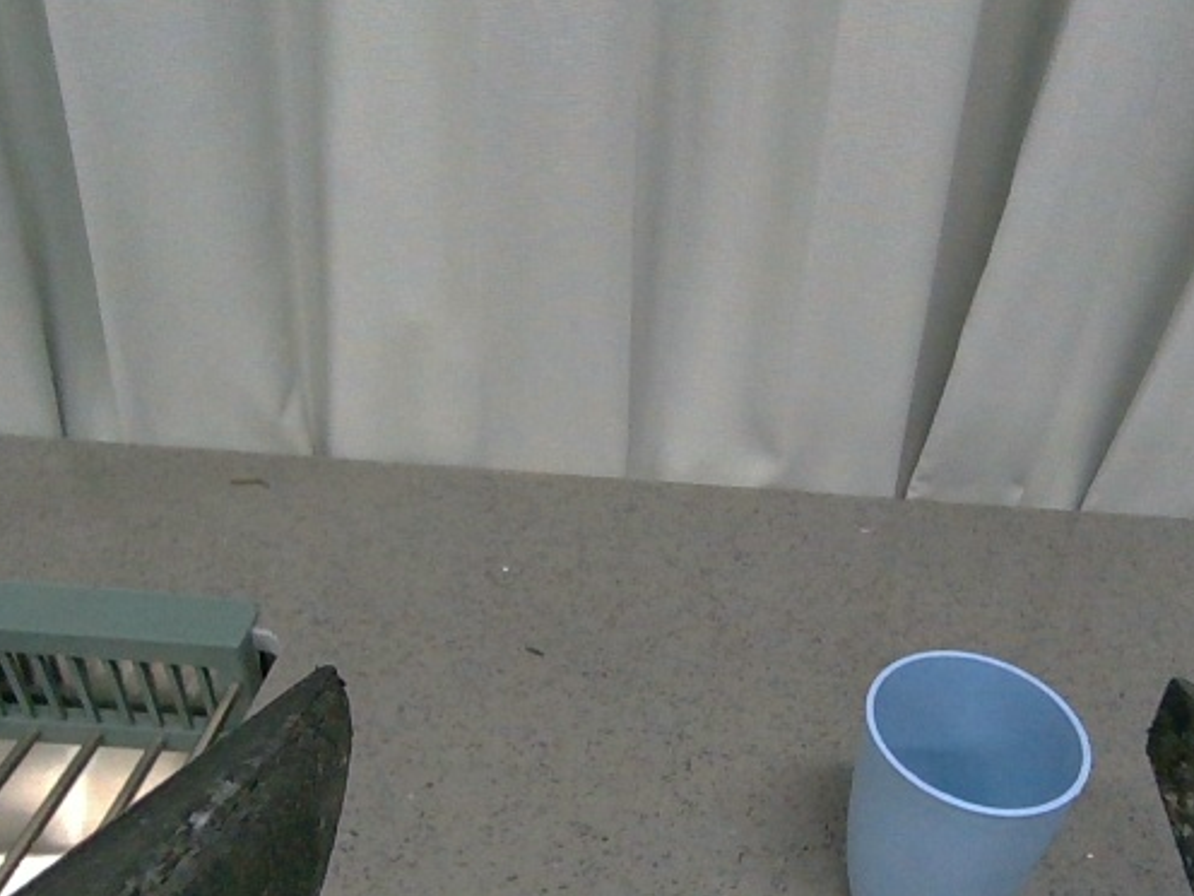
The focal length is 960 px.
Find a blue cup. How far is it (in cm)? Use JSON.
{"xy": [973, 767], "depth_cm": 38.5}
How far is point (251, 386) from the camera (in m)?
0.64
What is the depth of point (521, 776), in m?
0.44
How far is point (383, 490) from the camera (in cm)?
63.0
